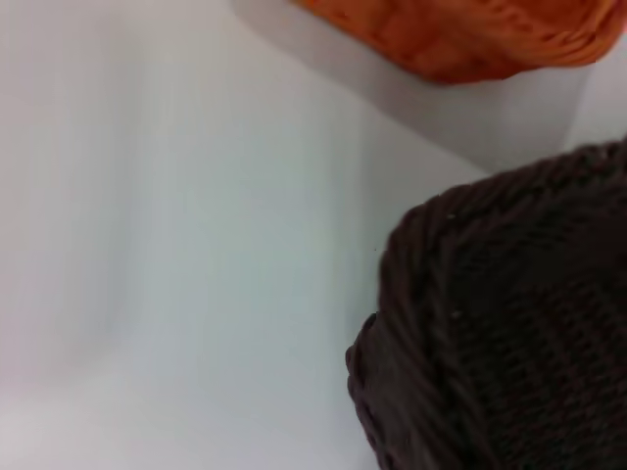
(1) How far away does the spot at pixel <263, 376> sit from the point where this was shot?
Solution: 26.1cm.
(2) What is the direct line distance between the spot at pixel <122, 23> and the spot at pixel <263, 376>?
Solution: 17.9cm.
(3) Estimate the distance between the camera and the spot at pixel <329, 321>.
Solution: 27.2cm.
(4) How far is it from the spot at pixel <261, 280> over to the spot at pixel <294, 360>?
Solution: 3.9cm.
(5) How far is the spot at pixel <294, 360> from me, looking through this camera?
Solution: 26.5cm.
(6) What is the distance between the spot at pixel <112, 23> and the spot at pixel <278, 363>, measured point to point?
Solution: 17.8cm.
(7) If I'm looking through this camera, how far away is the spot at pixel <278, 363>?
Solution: 26.3cm.
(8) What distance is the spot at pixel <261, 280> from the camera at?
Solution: 27.0cm.
